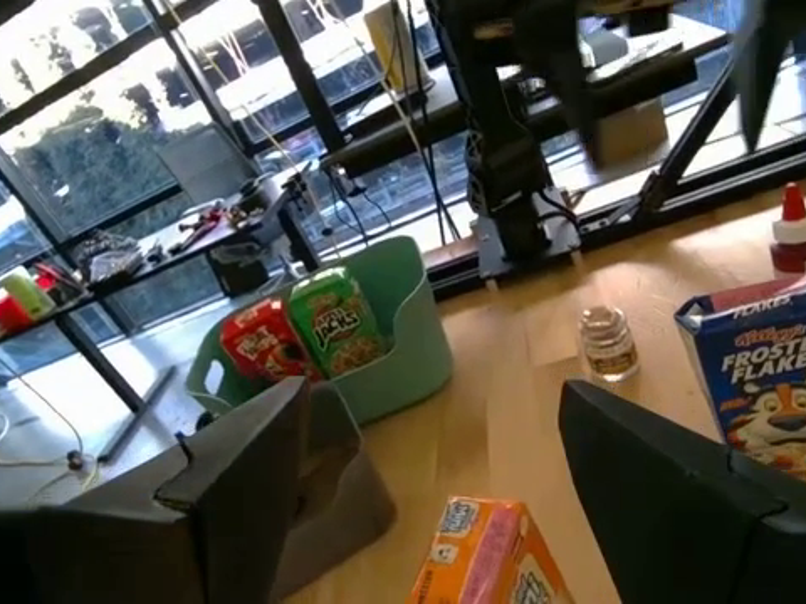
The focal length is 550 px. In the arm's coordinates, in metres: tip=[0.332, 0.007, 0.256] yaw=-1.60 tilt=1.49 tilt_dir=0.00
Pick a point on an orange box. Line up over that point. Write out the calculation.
Orange box: pixel (487, 546)
Going straight down, the gripper lands: below the picture
Error right in the picture ≈ -0.021 m
Error up in the picture ≈ 0.085 m
Picture right, in the arm's axes = (cos(yaw), sin(yaw)) = (cos(-1.60), sin(-1.60)) = (-0.029, -1.000)
Picture up, in the arm's axes = (-sin(yaw), cos(yaw)) = (1.000, -0.029)
Move = error right × picture right + error up × picture up = -0.021 × (-0.029, -1.000) + 0.085 × (1.000, -0.029) = (0.086, 0.019) m
Goal = tip + move = (0.332, 0.007) + (0.086, 0.019) = (0.418, 0.026) m
Distance to move = √(0.086² + 0.019²) = 0.088 m
Lined up to begin with (within 0.02 m)? 0.088 ≥ 0.02, so no
